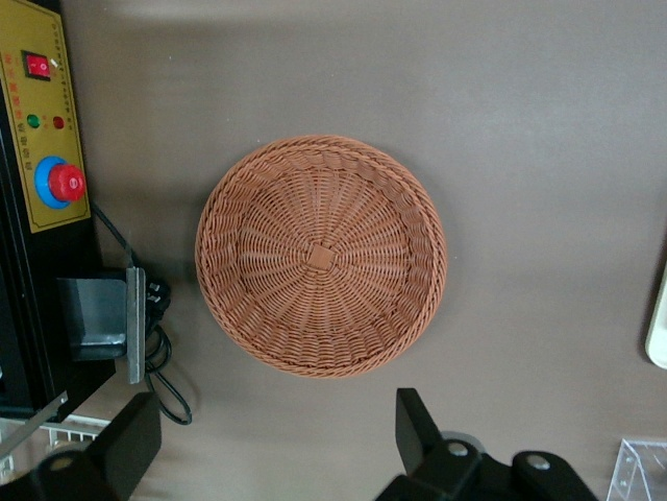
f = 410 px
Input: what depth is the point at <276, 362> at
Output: 50.8 cm
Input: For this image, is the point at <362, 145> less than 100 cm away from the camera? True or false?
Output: true
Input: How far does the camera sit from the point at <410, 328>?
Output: 47.7 cm
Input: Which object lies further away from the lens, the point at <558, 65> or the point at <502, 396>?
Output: the point at <502, 396>
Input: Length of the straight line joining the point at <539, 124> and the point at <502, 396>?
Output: 35.6 cm
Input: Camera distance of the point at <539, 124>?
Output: 45.7 cm
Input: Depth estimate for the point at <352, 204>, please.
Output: 48.2 cm
